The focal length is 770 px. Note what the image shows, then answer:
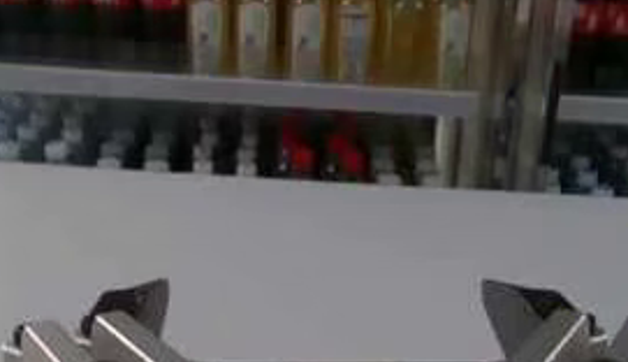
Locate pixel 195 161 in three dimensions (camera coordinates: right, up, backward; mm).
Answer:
(-188, 33, -1203)

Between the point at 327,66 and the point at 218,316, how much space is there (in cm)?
74.1

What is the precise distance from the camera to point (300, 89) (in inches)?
43.60

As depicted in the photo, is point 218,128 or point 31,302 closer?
point 31,302

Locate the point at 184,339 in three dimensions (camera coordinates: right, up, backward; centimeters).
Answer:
(-7.0, -8.4, -41.5)

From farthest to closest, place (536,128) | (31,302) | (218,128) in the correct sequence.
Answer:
(218,128) > (536,128) > (31,302)

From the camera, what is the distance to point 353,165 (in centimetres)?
116.9

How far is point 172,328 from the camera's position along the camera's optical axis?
1.392ft

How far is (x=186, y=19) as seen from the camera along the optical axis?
1099mm

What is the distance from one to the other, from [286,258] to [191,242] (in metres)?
0.06

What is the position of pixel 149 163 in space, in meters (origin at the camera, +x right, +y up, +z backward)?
(-0.255, 0.028, -1.175)

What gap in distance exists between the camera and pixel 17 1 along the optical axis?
1.06 m

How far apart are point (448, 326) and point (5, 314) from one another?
0.25 metres

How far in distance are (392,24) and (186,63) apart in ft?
1.02

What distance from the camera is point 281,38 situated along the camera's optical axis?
3.678 ft

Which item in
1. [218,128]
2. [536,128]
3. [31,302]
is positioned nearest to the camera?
[31,302]

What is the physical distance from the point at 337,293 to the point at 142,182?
19.6 centimetres

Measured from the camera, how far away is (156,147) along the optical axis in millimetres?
1233

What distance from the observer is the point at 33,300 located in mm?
435

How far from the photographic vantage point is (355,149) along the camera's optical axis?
3.965ft

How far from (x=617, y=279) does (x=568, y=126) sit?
95.2cm

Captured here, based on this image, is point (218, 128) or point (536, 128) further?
point (218, 128)
